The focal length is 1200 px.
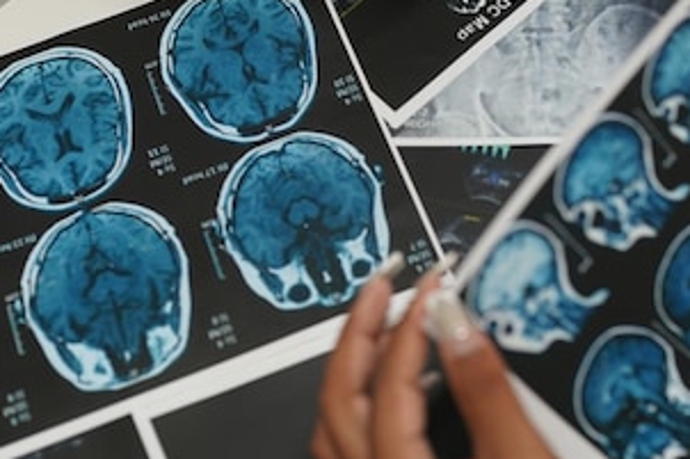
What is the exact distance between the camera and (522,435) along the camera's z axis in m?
0.52

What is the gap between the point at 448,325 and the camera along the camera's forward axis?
1.67ft

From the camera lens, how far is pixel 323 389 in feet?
1.91

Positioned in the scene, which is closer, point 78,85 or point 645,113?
point 645,113

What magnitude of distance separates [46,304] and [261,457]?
0.15m

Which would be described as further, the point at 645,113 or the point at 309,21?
the point at 309,21

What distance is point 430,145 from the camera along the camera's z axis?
70cm

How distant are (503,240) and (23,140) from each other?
34 cm

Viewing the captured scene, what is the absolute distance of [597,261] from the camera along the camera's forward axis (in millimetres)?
540

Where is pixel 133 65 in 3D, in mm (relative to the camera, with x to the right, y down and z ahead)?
(-128, -100, 741)

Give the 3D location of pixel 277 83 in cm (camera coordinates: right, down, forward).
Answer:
(-4, -9, 73)

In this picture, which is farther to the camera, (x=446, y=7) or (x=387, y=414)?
(x=446, y=7)

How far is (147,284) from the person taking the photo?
686 mm

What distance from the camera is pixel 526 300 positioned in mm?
526

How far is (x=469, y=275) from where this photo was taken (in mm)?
510

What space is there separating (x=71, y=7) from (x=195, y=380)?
0.26 meters

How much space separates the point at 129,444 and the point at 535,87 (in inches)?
11.9

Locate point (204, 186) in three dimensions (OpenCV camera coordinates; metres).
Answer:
(-0.08, -0.03, 0.70)

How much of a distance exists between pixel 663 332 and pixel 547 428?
7cm

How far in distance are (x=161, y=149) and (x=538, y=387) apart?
287 mm

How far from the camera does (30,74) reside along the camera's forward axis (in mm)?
748
